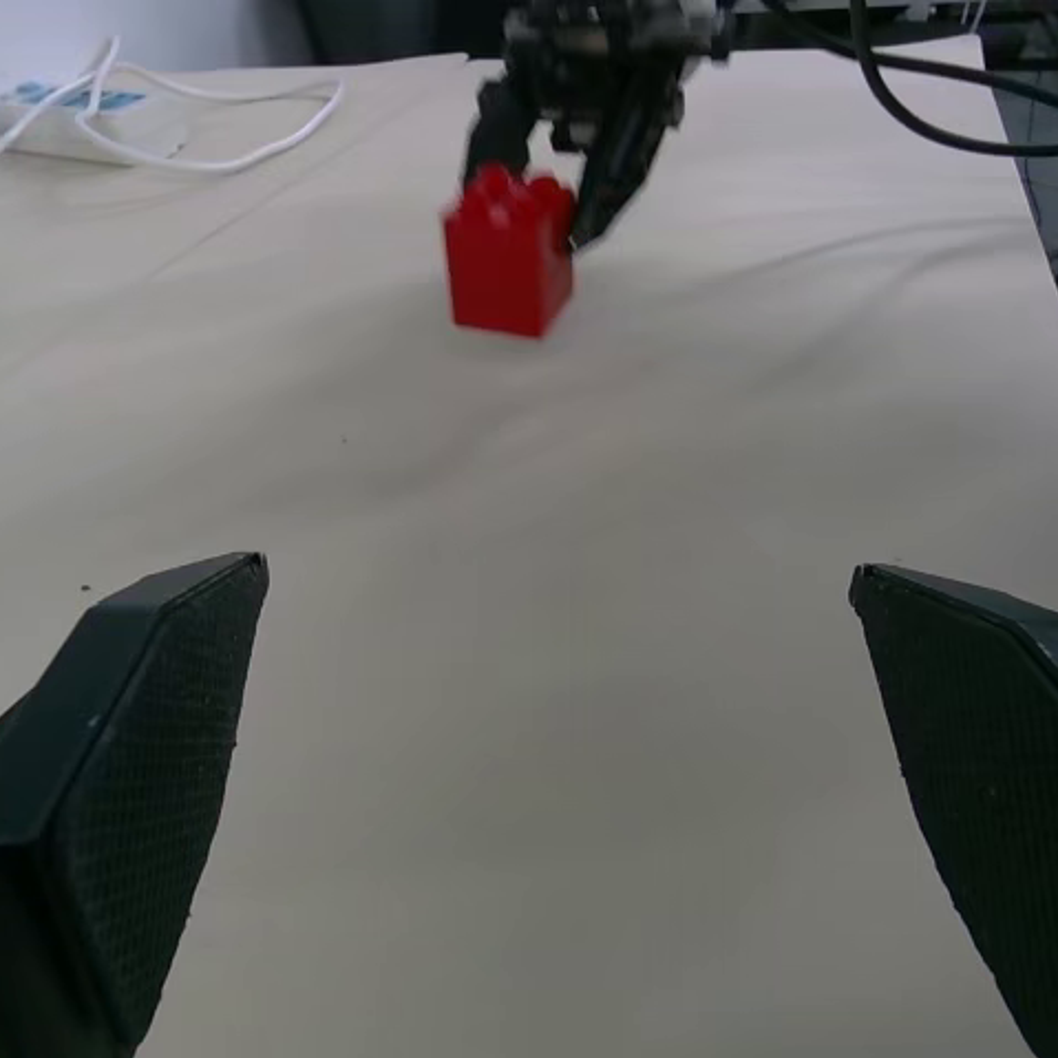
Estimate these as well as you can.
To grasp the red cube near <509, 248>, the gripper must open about 5.0 centimetres.
